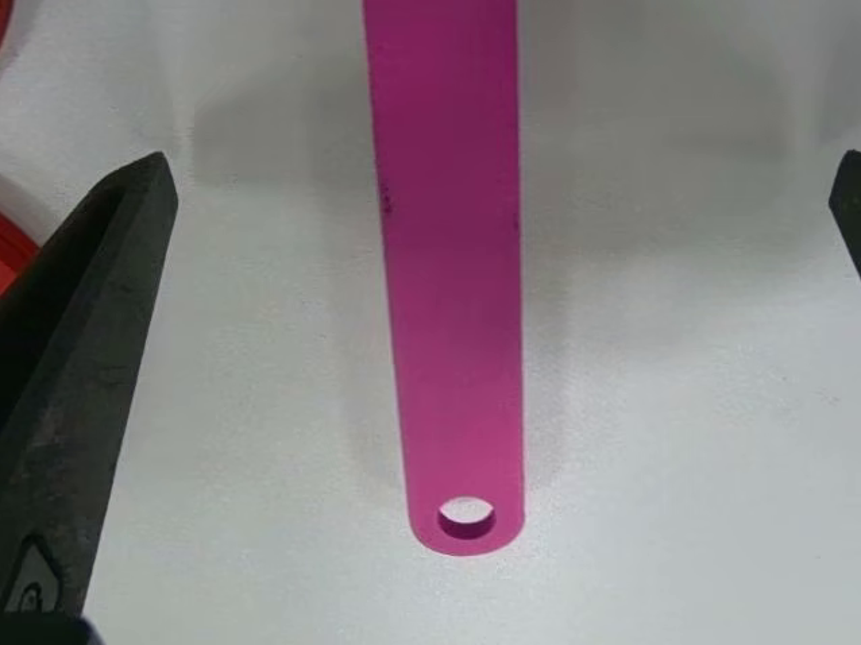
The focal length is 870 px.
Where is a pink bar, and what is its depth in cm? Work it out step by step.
Pixel: (447, 145)
Edges: (373, 148), (519, 142)
Apparent span = √((519 − 373)² + (148 − 142)²) = 146 px
True span ≈ 2.0 cm
Distance = focal length × true span / apparent span = 870 × 2.0 / 146 = 11.9 cm
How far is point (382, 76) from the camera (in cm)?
11.5
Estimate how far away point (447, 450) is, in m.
0.141
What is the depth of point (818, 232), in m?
0.137
